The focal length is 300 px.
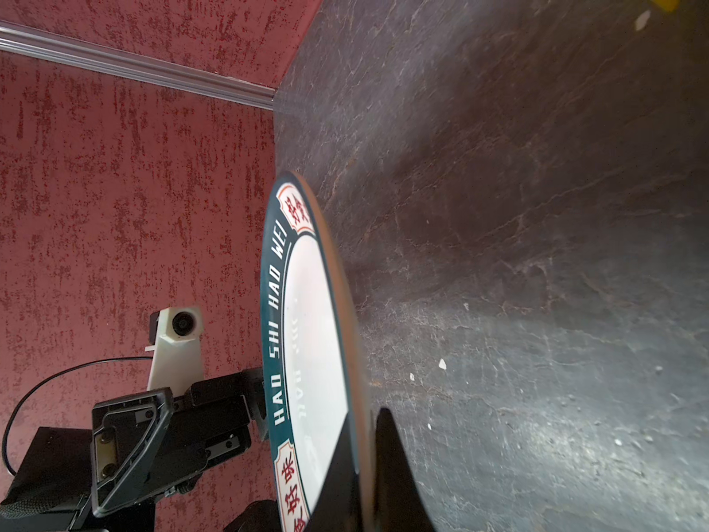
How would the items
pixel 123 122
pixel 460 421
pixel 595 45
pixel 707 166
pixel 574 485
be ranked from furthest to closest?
pixel 123 122
pixel 460 421
pixel 574 485
pixel 595 45
pixel 707 166

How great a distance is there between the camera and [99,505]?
196 millimetres

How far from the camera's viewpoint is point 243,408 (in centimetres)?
30.1

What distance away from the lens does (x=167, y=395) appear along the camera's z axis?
20.0 centimetres

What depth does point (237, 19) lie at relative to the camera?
52.8cm

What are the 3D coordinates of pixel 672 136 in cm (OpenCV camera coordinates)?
(14.5, -5.5, 13.0)

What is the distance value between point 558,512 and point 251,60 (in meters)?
0.793

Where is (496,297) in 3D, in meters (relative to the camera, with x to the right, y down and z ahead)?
(0.103, 0.021, 0.214)

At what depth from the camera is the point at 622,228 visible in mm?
148

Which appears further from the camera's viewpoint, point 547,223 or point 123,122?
point 123,122

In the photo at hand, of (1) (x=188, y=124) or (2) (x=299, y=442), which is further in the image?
(1) (x=188, y=124)

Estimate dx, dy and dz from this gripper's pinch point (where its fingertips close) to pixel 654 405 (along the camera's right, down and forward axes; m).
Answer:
(0.146, 0.016, 0.048)

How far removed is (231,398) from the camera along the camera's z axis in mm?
296

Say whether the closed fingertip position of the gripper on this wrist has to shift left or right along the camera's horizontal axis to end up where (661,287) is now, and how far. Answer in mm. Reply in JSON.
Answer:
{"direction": "right", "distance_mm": 144}

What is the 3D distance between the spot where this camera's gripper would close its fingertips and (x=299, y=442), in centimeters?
11.5

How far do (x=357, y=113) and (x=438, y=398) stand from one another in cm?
31.7

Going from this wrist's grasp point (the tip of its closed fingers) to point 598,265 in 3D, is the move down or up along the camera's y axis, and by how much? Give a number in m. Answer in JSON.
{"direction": "up", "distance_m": 0.049}

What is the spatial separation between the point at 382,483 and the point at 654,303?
161 mm

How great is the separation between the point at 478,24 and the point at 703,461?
0.893ft

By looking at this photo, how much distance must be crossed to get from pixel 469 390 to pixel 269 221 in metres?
0.197

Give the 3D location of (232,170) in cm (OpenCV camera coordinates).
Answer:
(-28.9, -21.3, 71.4)

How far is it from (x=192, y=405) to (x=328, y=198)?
11.86 inches

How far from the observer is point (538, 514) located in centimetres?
19.6

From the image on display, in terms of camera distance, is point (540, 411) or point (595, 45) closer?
point (595, 45)

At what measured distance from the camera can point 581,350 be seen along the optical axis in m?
0.169

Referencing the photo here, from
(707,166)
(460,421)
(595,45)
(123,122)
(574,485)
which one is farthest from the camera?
(123,122)

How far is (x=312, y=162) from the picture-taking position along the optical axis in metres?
0.511
